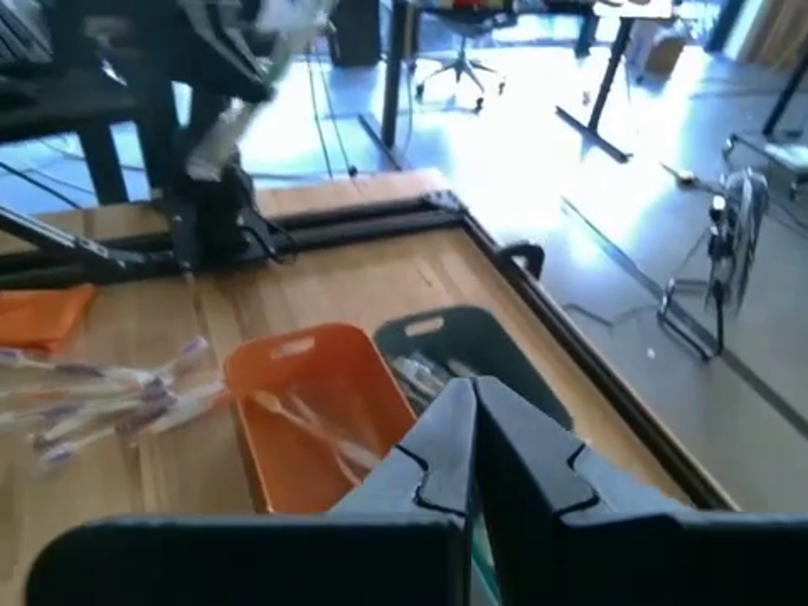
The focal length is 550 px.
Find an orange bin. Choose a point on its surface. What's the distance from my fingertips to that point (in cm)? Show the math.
Where the fingertips would meet: pixel (481, 395), depth ≈ 10.9 cm
Orange bin: pixel (318, 369), depth ≈ 59.4 cm
Ahead = object depth − fingertip depth = 59.4 − 10.9 = 48.5 cm
Right of the fingertips ≈ -12.9 cm
Down from the fingertips ≈ 5.4 cm
Total distance = √(ahead² + right² + down²) = √(48.5² + (-12.9)² + 5.4²) = 50.5 cm
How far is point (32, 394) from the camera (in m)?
0.554
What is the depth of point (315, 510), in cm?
49.0
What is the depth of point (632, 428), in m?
0.619
